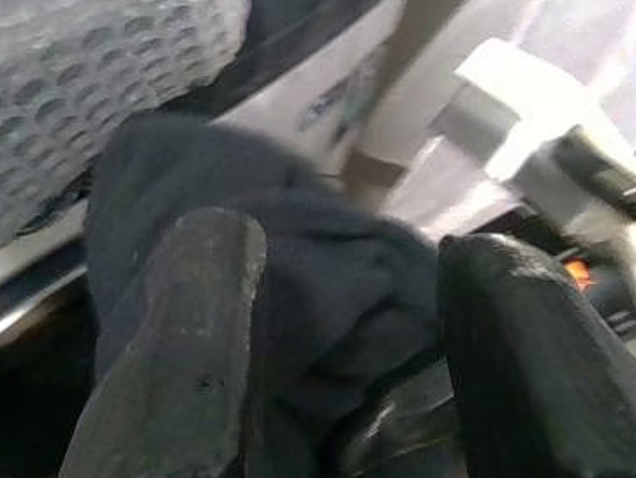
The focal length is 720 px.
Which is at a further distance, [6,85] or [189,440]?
[6,85]

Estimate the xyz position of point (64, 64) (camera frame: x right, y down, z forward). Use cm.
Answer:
(-5.6, -3.9, 15.4)

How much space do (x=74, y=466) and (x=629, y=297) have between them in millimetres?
170

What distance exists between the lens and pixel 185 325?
68 millimetres

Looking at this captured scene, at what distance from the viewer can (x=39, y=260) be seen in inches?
13.08

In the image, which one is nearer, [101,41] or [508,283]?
[508,283]

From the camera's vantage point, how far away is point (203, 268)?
0.247 feet

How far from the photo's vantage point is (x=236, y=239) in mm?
83

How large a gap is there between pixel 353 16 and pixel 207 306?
381 millimetres

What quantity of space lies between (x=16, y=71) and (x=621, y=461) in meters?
0.132

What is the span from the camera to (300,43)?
38.8cm

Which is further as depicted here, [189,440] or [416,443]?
[416,443]

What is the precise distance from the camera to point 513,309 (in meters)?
0.075

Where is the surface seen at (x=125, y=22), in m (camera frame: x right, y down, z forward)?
(-0.046, -0.052, 0.167)

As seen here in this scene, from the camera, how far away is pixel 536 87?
0.559ft

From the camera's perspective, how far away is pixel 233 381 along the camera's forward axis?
63 millimetres

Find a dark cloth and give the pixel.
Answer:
[298, 274]

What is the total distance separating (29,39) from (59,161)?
0.152ft
